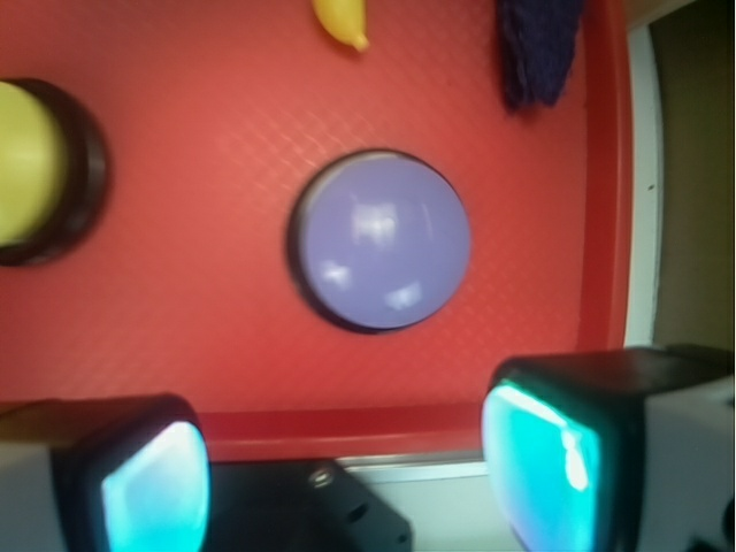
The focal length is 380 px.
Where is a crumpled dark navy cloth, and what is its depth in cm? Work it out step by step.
Pixel: (538, 53)
Endpoints: (500, 55), (574, 55)
Size in pixels = 574 - 500 = 74 px
Physical size ~ 3.6 cm
Depth = focal length * physical size / size in pixels = 380 * 3.6 / 74 = 18.5 cm
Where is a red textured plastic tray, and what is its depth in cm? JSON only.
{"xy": [206, 265], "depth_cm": 18.0}
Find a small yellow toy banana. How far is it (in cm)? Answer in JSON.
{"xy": [343, 22], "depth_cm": 16.2}
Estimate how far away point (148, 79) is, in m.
0.167
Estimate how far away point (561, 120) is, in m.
0.195
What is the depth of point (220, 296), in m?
0.182
